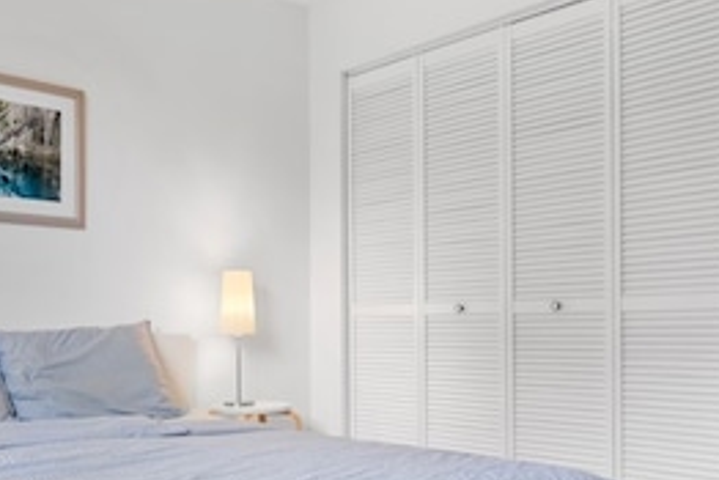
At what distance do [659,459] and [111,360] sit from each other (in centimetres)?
218

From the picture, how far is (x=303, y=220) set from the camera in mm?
4499

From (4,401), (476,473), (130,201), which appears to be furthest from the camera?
(130,201)

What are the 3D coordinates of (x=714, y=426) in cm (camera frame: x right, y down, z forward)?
(131, 70, 291)

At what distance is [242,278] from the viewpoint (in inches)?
154

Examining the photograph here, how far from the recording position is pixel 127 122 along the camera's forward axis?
3744mm

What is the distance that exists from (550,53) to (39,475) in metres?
2.75

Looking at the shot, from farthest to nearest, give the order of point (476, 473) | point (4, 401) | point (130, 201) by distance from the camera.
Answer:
point (130, 201) → point (4, 401) → point (476, 473)

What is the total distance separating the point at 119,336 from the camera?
3214mm

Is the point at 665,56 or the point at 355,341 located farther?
the point at 355,341

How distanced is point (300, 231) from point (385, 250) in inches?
21.7

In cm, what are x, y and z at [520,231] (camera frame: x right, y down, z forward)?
(73, -3, 363)

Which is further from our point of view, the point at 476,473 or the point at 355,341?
the point at 355,341

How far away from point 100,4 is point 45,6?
277 millimetres

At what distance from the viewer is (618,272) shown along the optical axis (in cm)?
325

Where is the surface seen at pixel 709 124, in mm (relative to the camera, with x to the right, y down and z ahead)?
(1295, -417, 3011)

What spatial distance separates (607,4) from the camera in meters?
3.37

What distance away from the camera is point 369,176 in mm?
4324

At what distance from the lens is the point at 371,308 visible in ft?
13.9

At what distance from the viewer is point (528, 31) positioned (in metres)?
3.66

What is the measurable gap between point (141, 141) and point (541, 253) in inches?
76.4

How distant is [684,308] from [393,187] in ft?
5.46

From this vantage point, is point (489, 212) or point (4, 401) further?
point (489, 212)
